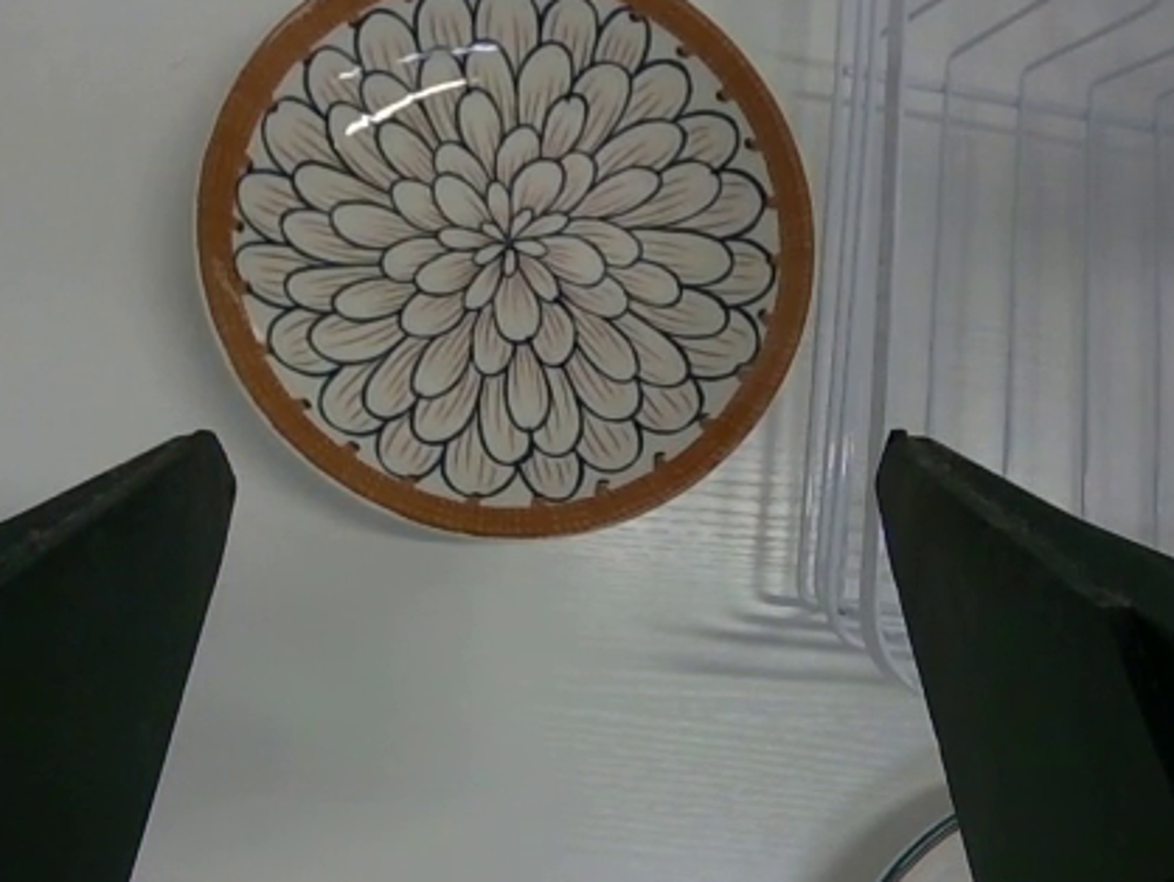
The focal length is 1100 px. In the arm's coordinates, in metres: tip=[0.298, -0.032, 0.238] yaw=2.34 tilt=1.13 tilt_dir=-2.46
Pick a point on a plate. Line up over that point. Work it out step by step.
Plate: pixel (509, 206)
Where the gripper would land: (449, 543)
Gap right in the image ≈ 0.017 m
Gap up in the image ≈ 0.117 m
Image right, in the arm's axes = (cos(yaw), sin(yaw)) = (cos(2.34), sin(2.34)) = (-0.696, 0.718)
Image up, in the arm's axes = (-sin(yaw), cos(yaw)) = (-0.718, -0.696)
Move = gap right · image right + gap up · image up = 0.017 · (-0.696, 0.718) + 0.117 · (-0.718, -0.696) = (-0.096, -0.069) m
New position = tip + move = (0.298, -0.032) + (-0.096, -0.069) = (0.202, -0.101) m
Length of the move = √((-0.096)² + (-0.069)²) = 0.118 m
Lined up before the move (within 0.02 m)? 0.118 ≥ 0.02, so no
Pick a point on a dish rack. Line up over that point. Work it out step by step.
Dish rack: pixel (1158, 155)
Where the gripper would land: (449, 543)
Gap right in the image ≈ 0.286 m
Gap up in the image ≈ 0.156 m
Image right, in the arm's axes = (cos(yaw), sin(yaw)) = (cos(2.34), sin(2.34)) = (-0.696, 0.718)
Image up, in the arm's axes = (-sin(yaw), cos(yaw)) = (-0.718, -0.696)
Move = gap right · image right + gap up · image up = 0.286 · (-0.696, 0.718) + 0.156 · (-0.718, -0.696) = (-0.311, 0.097) m
New position = tip + move = (0.298, -0.032) + (-0.311, 0.097) = (-0.013, 0.065) m
Length of the move = √((-0.311)² + 0.097²) = 0.326 m
Lined up before the move (within 0.02 m)? 0.326 ≥ 0.02, so no
